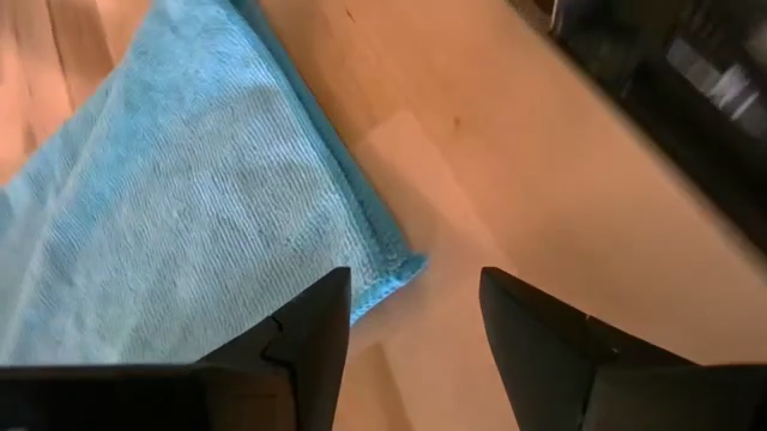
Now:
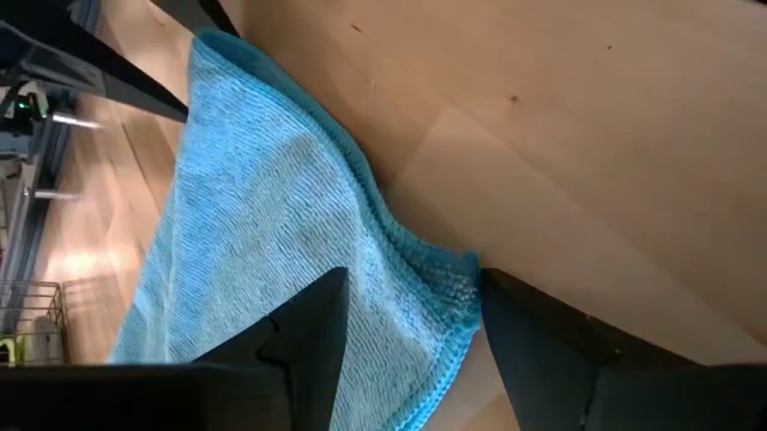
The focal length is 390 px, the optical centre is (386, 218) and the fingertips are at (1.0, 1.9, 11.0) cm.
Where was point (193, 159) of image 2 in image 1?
[150, 65]
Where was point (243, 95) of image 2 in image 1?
[224, 26]
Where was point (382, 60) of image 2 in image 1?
[363, 50]
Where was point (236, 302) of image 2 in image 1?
[145, 216]
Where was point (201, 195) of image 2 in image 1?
[143, 103]
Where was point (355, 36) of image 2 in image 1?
[345, 20]
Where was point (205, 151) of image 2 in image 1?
[167, 62]
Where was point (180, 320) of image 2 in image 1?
[69, 220]
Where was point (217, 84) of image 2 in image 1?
[203, 6]
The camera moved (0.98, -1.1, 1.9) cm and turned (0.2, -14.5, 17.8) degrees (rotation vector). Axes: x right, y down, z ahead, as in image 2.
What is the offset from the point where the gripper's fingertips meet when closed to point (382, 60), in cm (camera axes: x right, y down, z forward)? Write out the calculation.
In image 1: (363, 50)
Lens distortion: small
Without the rotation = (363, 50) rotated by (-0.2, 14.5, -17.8) degrees = (410, 51)
Disparity in x = 410 - 382 = 28 px
Pixels from centre = 410 - 386 = 24 px
Depth = (focal length * move right - pixels from centre * move ahead) / disparity = (390 * 0.98 - 24 * 1.9) / 28 = (382.2 - 45.6) / 28 = 336.6 / 28 = 12.0 cm
Right of the camera = (x - centre x) * depth / focal length = (382 - 386) * 12.0 / 390 = -0.1 cm
Down from the camera = (y - centre y) * depth / focal length = (60 - 218) * 12.0 / 390 = -4.9 cm
From the fingertips = (right, down, depth) - fingertips = (-0.1, -4.9, 12.0) - (1.0, 1.9, 11.0) = (-1.1, -6.8, 1.0) cm
If I closed now, would that point be between the fingertips? no
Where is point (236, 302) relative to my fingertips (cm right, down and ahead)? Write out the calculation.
In image 1: (145, 216)
Lens distortion: small
Without the rotation = (145, 216) rotated by (-0.2, 14.5, -17.8) degrees = (273, 269)
Disparity in x = 273 - 236 = 37 px
Pixels from centre = 273 - 386 = -113 px
Depth = (focal length * move right - pixels from centre * move ahead) / disparity = (390 * 0.98 - (-113) * 1.9) / 37 = (382.2 - (-214.7)) / 37 = 596.9 / 37 = 16.1 cm
Right of the camera = (x - centre x) * depth / focal length = (236 - 386) * 16.1 / 390 = -6.2 cm
Down from the camera = (y - centre y) * depth / focal length = (302 - 218) * 16.1 / 390 = 3.5 cm
From the fingertips = (right, down, depth) - fingertips = (-6.2, 3.5, 16.1) - (1.0, 1.9, 11.0) = (-7.2, 1.6, 5.1) cm
If I closed now, would that point be between the fingertips? no
